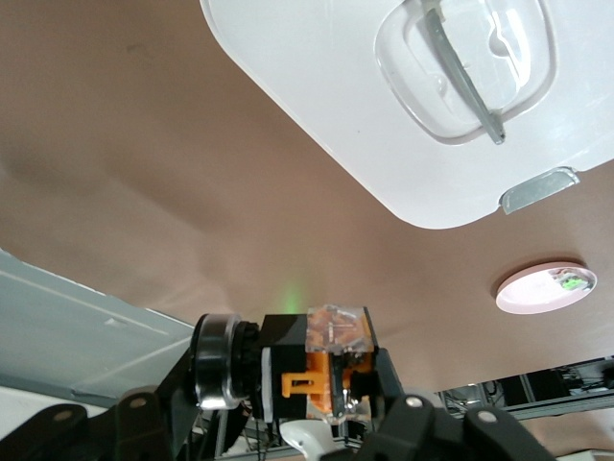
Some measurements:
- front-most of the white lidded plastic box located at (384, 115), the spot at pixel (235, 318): the spot at pixel (235, 318)
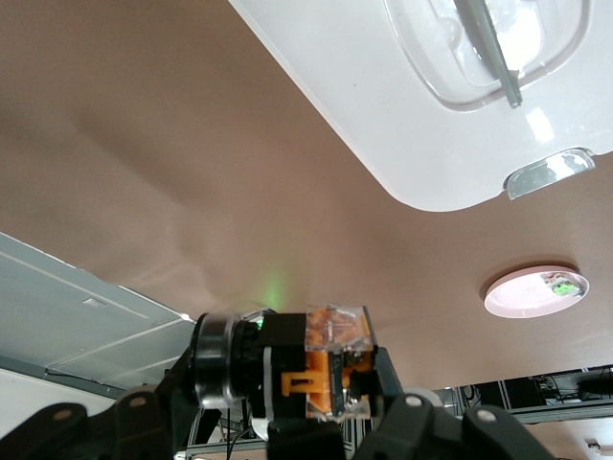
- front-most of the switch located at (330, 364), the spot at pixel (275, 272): the switch located at (330, 364)
